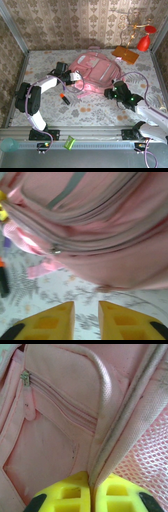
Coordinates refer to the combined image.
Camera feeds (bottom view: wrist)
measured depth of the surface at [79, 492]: 7 cm
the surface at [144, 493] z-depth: 6 cm
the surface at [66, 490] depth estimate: 7 cm
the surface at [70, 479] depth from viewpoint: 8 cm
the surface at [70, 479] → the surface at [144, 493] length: 4 cm
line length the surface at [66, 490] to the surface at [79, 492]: 1 cm
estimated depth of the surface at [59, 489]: 7 cm
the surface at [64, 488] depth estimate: 7 cm
